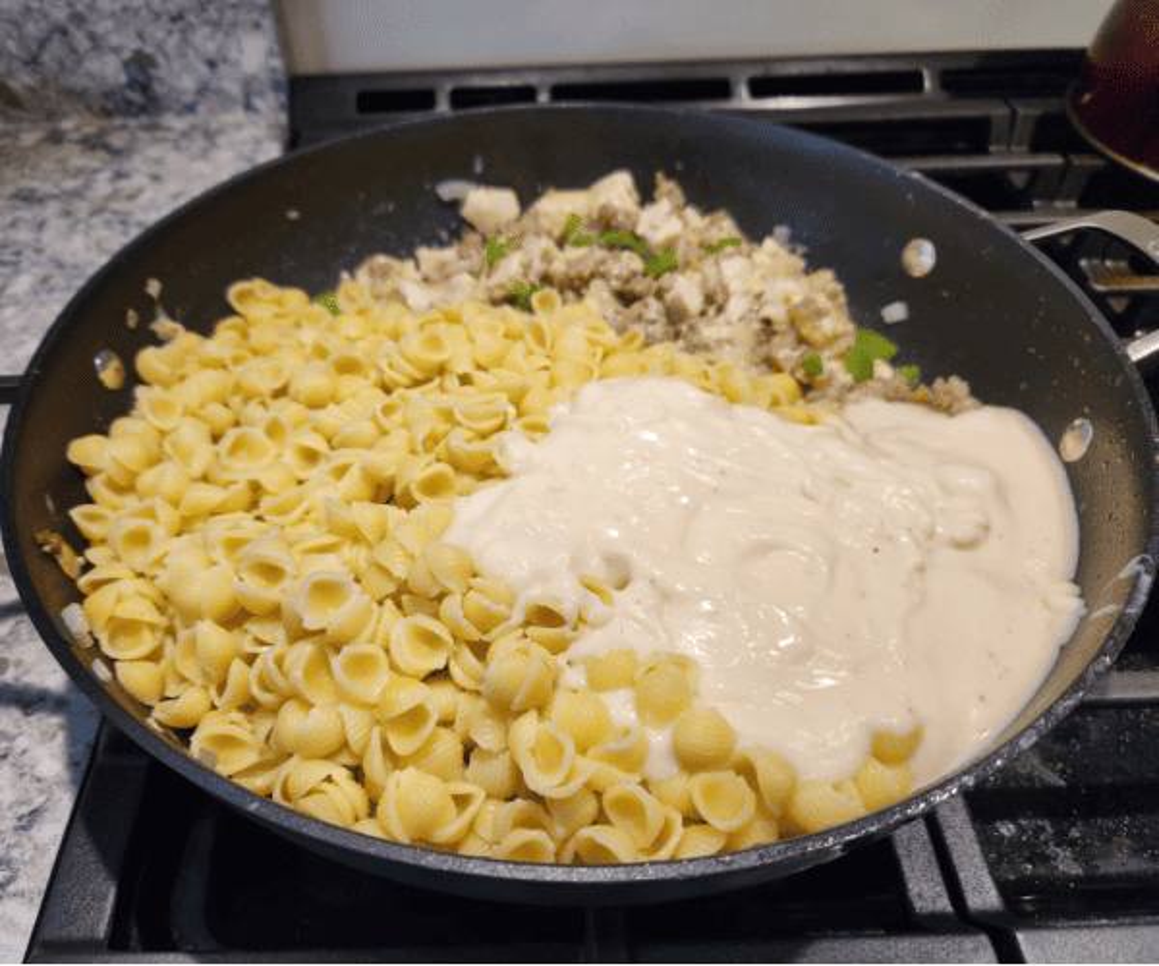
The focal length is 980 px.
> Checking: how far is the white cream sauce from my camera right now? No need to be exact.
26 cm
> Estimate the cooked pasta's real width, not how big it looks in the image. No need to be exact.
20 cm
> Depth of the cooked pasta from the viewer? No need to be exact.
25 cm
